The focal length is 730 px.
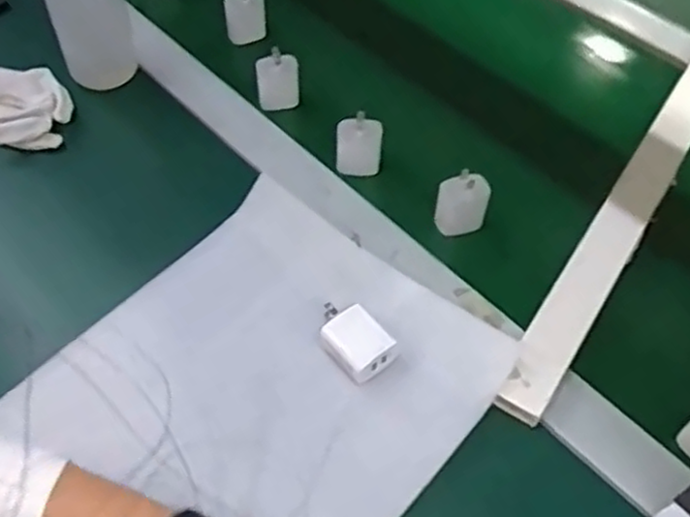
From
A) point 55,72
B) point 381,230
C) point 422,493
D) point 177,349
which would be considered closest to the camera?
point 422,493

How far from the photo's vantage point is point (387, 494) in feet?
1.655

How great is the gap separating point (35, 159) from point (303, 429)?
0.385 meters

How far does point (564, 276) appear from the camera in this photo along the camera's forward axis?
23.51 inches

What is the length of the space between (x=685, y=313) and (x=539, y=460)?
0.271 m

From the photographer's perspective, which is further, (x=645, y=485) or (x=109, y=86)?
(x=109, y=86)

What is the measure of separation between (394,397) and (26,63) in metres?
0.509

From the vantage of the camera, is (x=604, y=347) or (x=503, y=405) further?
(x=604, y=347)

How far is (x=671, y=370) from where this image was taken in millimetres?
683

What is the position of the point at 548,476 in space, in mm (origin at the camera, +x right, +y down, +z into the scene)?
(140, 151, 513)

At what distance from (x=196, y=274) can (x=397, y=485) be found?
227 millimetres

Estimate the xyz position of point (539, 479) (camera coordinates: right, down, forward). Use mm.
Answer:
(134, 152, 512)

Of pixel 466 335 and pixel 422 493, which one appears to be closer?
pixel 422 493

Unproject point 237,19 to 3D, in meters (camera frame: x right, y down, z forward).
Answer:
(-0.119, -0.265, 0.804)

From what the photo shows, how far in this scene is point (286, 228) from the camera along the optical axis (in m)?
0.607

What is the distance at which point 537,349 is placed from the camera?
1.827 ft

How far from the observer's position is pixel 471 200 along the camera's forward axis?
2.087 feet

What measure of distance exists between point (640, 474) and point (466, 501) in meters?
0.129

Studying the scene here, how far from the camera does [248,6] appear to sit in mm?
796

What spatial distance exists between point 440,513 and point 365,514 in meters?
0.050

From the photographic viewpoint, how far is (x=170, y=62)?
0.754m

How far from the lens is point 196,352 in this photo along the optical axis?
1.828 ft

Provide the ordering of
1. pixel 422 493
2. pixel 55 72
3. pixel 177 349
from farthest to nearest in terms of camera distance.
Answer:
pixel 55 72 → pixel 177 349 → pixel 422 493
